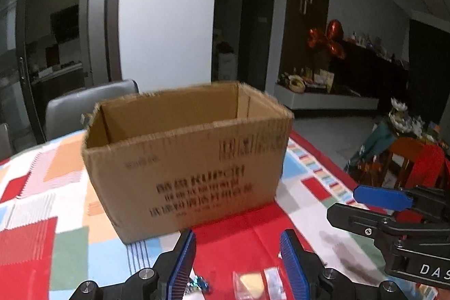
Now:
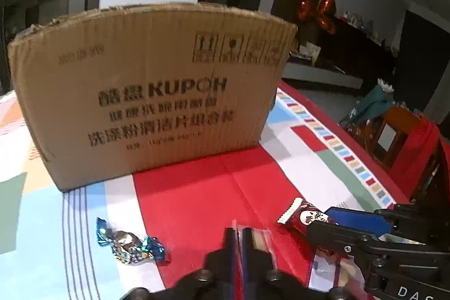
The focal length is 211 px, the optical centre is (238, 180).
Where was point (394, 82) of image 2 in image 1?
[406, 99]
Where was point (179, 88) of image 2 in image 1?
[211, 177]
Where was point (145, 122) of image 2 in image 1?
[190, 199]
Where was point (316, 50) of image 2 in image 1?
[330, 77]
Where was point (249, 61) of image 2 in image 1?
[259, 151]
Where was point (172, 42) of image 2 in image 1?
[204, 150]
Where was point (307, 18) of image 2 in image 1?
[317, 46]
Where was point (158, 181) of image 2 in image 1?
[200, 236]
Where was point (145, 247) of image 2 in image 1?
[195, 283]
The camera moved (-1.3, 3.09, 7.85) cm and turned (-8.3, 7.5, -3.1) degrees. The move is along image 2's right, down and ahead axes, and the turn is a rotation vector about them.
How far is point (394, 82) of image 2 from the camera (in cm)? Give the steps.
Match in image 1: (406, 99)
Lens distortion: too large to triangulate
Depth ≈ 299.1 cm
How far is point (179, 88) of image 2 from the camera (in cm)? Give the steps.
Match in image 1: (211, 177)
Lens distortion: too large to triangulate
Depth ≈ 14.6 cm
